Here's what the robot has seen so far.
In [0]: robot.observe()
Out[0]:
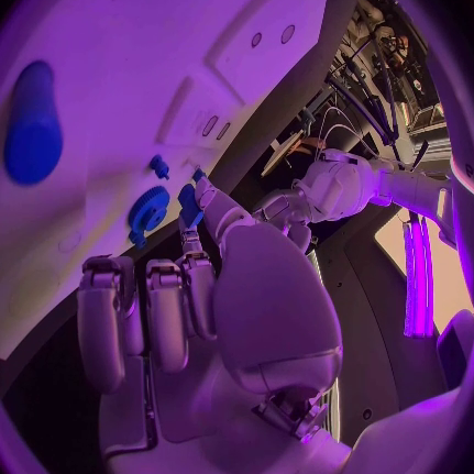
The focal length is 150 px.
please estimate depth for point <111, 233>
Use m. 0.131 m
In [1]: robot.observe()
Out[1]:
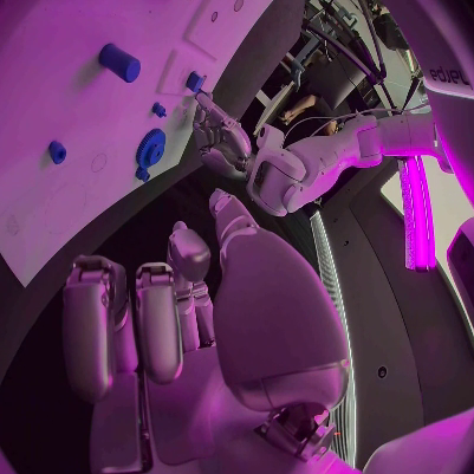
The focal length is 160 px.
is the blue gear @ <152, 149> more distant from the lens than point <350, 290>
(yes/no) no
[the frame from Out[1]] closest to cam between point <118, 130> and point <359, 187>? point <118, 130>
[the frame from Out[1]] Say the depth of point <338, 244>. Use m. 1.961 m
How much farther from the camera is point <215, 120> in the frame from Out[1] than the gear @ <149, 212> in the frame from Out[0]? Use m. 0.093 m
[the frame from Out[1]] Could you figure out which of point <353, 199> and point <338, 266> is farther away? point <353, 199>
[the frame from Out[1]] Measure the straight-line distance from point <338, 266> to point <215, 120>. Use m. 2.037 m
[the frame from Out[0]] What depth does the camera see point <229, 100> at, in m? 0.137 m
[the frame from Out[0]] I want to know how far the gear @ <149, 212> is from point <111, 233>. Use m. 0.050 m
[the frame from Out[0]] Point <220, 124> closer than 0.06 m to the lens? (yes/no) no
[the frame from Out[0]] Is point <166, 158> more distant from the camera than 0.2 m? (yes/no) no
